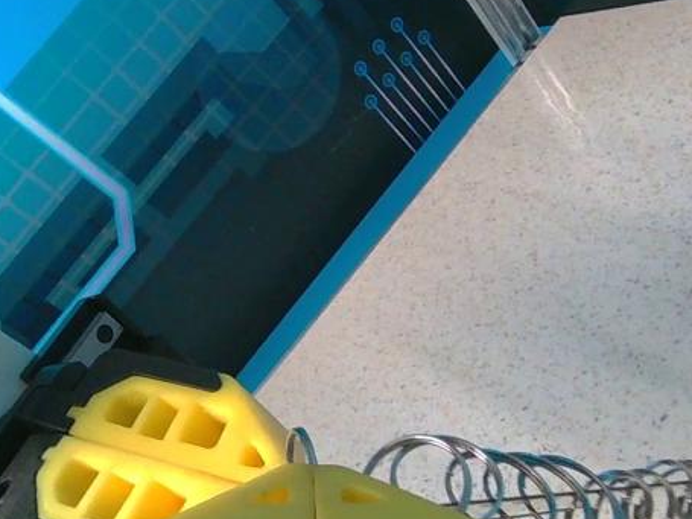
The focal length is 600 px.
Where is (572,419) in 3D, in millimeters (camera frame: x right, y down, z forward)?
(157, 111, 419)

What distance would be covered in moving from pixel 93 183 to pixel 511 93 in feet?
1.631

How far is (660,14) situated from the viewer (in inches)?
25.04

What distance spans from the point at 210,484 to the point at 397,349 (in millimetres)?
470

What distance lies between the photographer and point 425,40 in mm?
784

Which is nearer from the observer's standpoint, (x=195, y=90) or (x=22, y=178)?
(x=22, y=178)

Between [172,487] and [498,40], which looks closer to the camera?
[172,487]

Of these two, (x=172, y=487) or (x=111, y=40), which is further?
(x=111, y=40)

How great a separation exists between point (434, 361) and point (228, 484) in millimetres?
434

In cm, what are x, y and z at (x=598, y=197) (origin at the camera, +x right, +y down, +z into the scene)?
(21.9, -5.4, 53.4)

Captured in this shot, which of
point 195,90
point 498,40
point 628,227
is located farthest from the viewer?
point 498,40

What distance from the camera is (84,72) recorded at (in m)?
0.610

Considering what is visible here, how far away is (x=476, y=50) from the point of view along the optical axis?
82.3 cm

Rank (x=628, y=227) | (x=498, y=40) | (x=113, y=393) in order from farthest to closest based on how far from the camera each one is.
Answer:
1. (x=498, y=40)
2. (x=628, y=227)
3. (x=113, y=393)

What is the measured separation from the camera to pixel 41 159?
1.995ft

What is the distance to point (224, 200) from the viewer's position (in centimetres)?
71.0

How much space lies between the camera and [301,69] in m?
0.718

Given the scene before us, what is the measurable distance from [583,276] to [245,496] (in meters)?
0.461

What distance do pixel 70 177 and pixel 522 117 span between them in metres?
0.503

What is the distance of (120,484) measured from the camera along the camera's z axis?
12.7 centimetres

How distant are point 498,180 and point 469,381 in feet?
0.792

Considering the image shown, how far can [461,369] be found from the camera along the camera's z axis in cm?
51.2

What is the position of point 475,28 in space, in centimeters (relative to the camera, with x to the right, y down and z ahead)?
(17.1, -30.9, 81.3)
